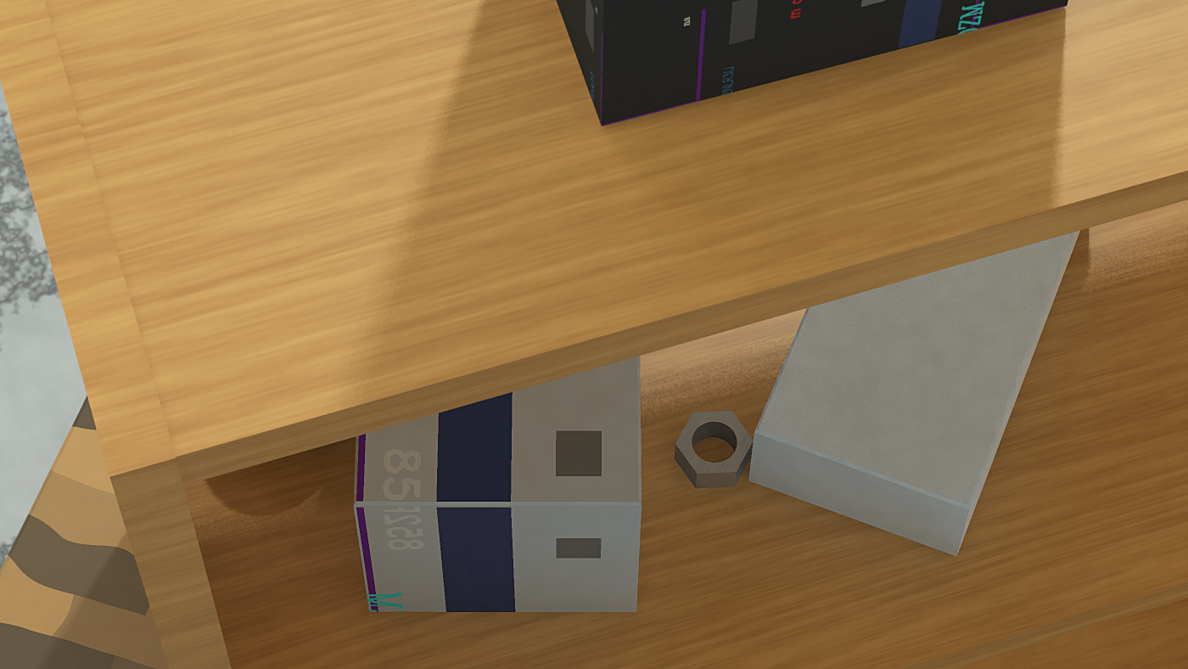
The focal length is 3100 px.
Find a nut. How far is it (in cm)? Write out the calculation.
Location: (716, 429)
Edges: (675, 449), (752, 449)
Apparent size = 752 − 675 = 77 px
Real size ≈ 2.2 cm
Depth = focal length × real size / apparent size = 3100 × 2.2 / 77 = 88.6 cm
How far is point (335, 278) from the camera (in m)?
0.629
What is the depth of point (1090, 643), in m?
1.130
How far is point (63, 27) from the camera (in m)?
0.657
